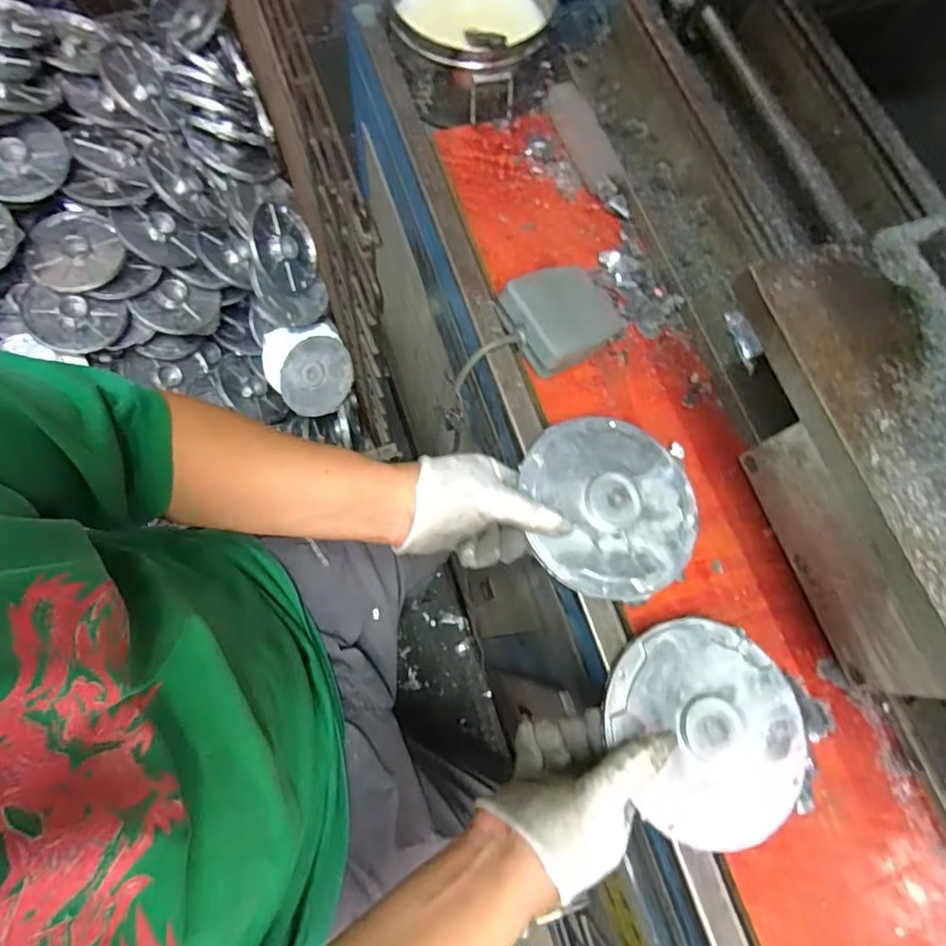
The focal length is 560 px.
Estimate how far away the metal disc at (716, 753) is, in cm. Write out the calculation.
Edge pixels: (706, 618), (706, 851)
Real span ≈ 15.8 cm
Apparent span = 851 - 618 = 233 px
Distance from the camera = focal length * real span / apparent span = 560 * 15.8 / 233 = 38.0 cm
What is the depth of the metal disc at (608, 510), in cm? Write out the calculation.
Edge pixels: (608, 417), (608, 600)
Real span ≈ 13.8 cm
Apparent span = 600 - 417 = 183 px
Distance from the camera = focal length * real span / apparent span = 560 * 13.8 / 183 = 42.2 cm
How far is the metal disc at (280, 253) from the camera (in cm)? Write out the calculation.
Edge pixels: (259, 204), (305, 291)
Real span ≈ 15.9 cm
Apparent span = sqrt((305 - 259)^2 + (291 - 204)^2) = 98 px
Distance from the camera = focal length * real span / apparent span = 560 * 15.9 / 98 = 90.9 cm
